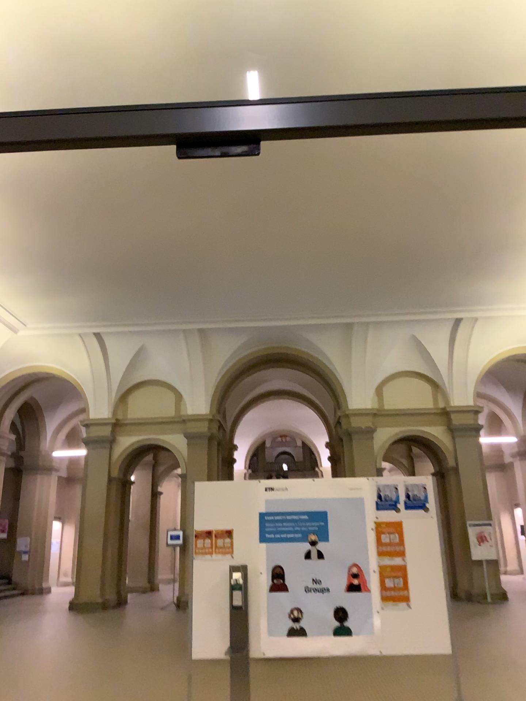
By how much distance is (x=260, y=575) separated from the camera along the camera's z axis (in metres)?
4.16

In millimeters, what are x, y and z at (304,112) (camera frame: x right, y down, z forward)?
(97, -531, 1340)

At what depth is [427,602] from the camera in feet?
13.3

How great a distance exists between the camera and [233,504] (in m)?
4.34

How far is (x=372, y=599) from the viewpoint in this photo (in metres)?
4.08

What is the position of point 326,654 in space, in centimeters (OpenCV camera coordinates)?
(44, 213, 398)

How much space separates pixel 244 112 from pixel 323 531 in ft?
11.5

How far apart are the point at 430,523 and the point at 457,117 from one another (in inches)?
138

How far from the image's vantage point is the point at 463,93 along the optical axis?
135 cm

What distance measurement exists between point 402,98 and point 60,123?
0.80 metres

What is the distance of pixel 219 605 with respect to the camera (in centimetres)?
410

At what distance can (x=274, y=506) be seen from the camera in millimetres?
4312

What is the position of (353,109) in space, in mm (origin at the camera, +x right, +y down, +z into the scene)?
(209, -534, 1331)

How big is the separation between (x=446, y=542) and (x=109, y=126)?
3.89 meters

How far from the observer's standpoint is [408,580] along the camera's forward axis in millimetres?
4113

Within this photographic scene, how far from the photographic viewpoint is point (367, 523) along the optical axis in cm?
425
